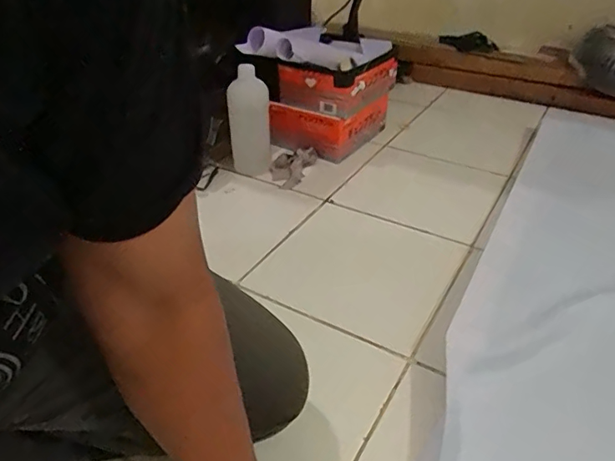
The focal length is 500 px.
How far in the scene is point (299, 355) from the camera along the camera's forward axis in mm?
555

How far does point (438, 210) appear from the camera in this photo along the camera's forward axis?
1.02 m

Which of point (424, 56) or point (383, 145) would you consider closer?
point (383, 145)

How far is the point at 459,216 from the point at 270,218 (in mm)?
389

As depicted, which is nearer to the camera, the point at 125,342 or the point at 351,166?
the point at 125,342

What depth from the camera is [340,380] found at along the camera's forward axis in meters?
0.73

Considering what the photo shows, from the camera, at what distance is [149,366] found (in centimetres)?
36.0

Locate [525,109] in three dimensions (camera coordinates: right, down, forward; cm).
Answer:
(65.2, -36.2, 149.5)

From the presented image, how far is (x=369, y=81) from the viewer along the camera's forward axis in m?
1.16

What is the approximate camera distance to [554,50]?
1.52m

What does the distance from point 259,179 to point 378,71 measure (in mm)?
380

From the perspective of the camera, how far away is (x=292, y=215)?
105.2cm

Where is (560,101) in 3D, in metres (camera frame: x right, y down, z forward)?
(0.720, -0.368, 1.422)

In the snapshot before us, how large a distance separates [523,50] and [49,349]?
1.63 m

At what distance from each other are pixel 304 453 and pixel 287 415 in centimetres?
14.3

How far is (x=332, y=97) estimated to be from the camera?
3.592ft

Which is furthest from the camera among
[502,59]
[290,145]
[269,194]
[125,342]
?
[502,59]

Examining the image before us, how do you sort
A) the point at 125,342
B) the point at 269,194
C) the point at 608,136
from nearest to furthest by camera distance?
the point at 125,342
the point at 269,194
the point at 608,136

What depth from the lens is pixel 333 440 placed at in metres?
0.61

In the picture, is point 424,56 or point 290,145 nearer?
point 290,145

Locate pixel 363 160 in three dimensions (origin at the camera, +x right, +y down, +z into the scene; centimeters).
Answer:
(13.6, -16.9, 120.9)

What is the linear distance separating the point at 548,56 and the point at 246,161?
103.6cm

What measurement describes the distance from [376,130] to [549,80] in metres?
0.58
